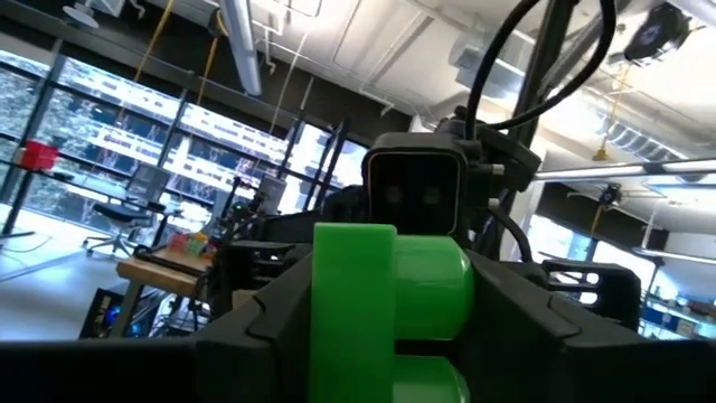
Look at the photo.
Operator: Which is closer to where the photo was taken from, pixel x=54, y=189 or pixel x=94, y=336?
Robot: Pixel x=94, y=336.
Operator: Tell me the distance from the viewpoint to pixel x=163, y=198. I need it in feet. Round it.
Robot: 14 feet.
Operator: 7 feet — is pixel x=200, y=43 closer than that to the camera? Reply YES or NO.
Robot: NO.
